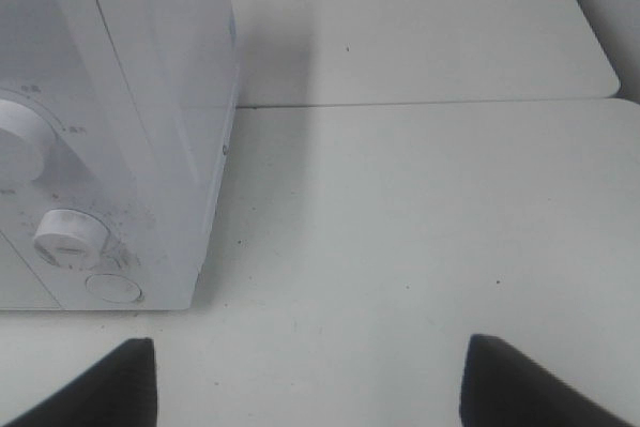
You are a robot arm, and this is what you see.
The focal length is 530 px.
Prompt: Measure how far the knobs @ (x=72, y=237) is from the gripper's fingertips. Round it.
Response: Around 8 inches

